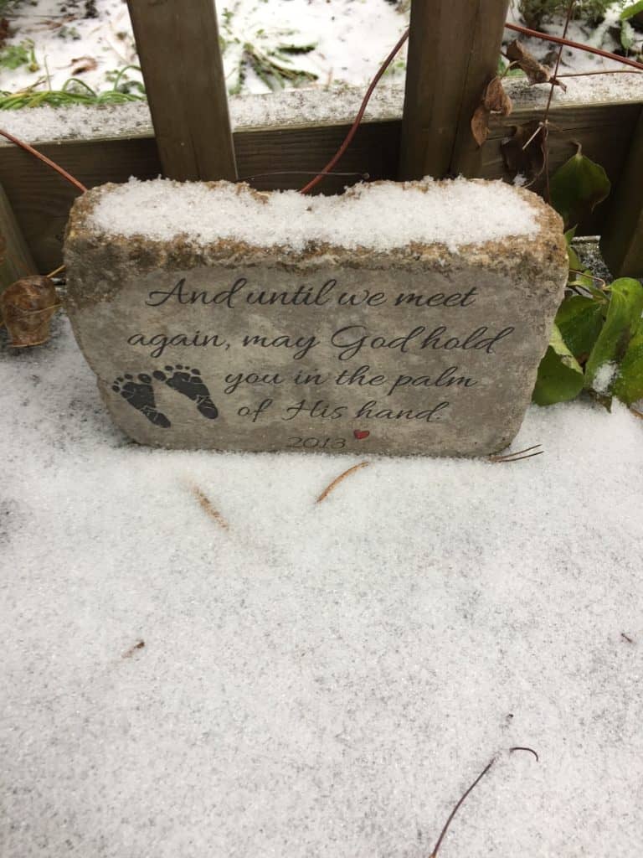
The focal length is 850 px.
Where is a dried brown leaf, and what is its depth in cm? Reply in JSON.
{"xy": [490, 107], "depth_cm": 41.2}
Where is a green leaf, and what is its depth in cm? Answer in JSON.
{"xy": [578, 187], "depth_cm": 47.9}
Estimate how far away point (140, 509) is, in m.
0.449
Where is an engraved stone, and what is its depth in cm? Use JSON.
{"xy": [316, 313], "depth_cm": 39.7}
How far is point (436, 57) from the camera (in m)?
0.400
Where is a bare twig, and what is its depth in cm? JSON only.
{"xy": [357, 116], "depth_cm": 43.5}
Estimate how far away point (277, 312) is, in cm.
39.8
